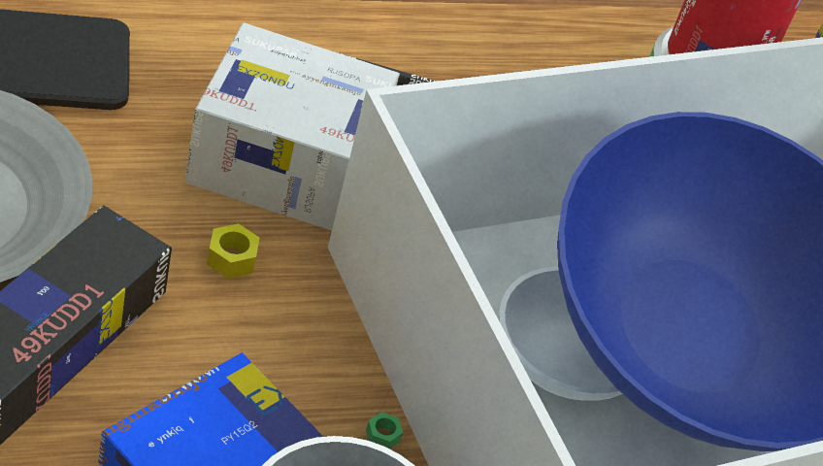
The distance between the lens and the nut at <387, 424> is 81.6 centimetres.
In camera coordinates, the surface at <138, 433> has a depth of 75.3 centimetres.
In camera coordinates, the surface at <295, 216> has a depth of 90.5 centimetres.
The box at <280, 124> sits 87.3 centimetres from the camera.
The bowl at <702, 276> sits 88.1 centimetres from the camera.
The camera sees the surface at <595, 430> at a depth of 84.2 centimetres.
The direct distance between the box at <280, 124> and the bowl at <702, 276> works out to 24.7 centimetres.
